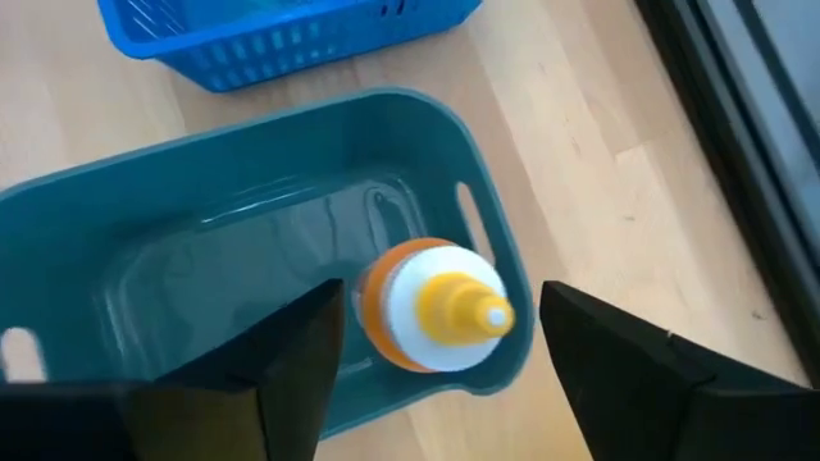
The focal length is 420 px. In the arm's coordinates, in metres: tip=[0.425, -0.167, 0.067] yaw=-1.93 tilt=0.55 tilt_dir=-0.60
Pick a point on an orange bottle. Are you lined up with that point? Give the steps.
Orange bottle: at (433, 305)
Where the gripper would land: (448, 299)
Error right in the image ≈ -0.009 m
Error up in the image ≈ -0.001 m
Image right, in the arm's axes = (cos(yaw), sin(yaw)) = (cos(-1.93), sin(-1.93)) = (-0.352, -0.936)
Image up, in the arm's axes = (-sin(yaw), cos(yaw)) = (0.936, -0.352)
Move = error right · image right + error up · image up = -0.009 · (-0.352, -0.936) + (-0.001) · (0.936, -0.352) = (0.002, 0.009) m
Goal = tip + move = (0.425, -0.167) + (0.002, 0.009) = (0.427, -0.158) m
Length of the move = √(0.002² + 0.009²) = 0.009 m
Lined up (within 0.02 m)? 0.009 < 0.02, so yes
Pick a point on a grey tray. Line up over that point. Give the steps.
Grey tray: at (155, 243)
Where the gripper would land: (448, 299)
Error right in the image ≈ -0.103 m
Error up in the image ≈ 0.022 m
Image right, in the arm's axes = (cos(yaw), sin(yaw)) = (cos(-1.93), sin(-1.93)) = (-0.352, -0.936)
Image up, in the arm's axes = (-sin(yaw), cos(yaw)) = (0.936, -0.352)
Move = error right · image right + error up · image up = -0.103 · (-0.352, -0.936) + 0.022 · (0.936, -0.352) = (0.057, 0.089) m
Goal = tip + move = (0.425, -0.167) + (0.057, 0.089) = (0.482, -0.078) m
Length of the move = √(0.057² + 0.089²) = 0.106 m
Lined up before the move (within 0.02 m)? 0.106 ≥ 0.02, so no
